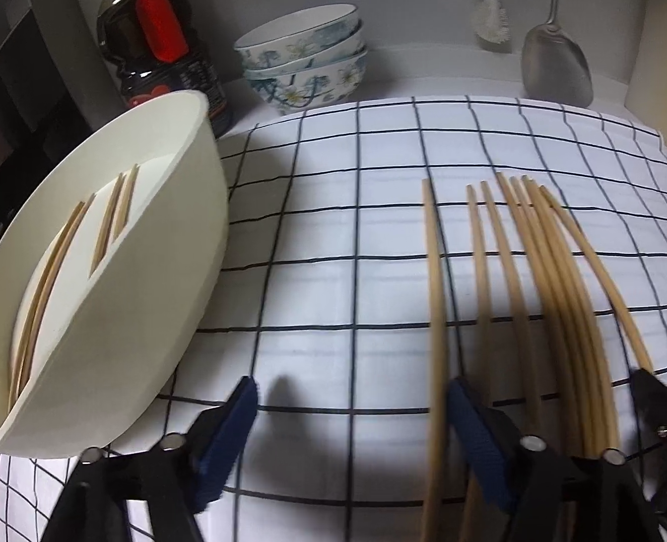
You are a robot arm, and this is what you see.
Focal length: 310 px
> i need the depth for the cream oval tray at pixel (x=172, y=317)
[inches] Roughly is fine.
5
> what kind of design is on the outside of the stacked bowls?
a floral pattern
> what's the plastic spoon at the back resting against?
it looks like metal, not plastic, and it's against the back wall
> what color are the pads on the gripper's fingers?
dark blue
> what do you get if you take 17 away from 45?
taking 17 away from 45 leaves 28.
> Who is nearer to the camera, pixel (x=186, y=259) or the dark grid at pixel (x=352, y=246)?
pixel (x=186, y=259)
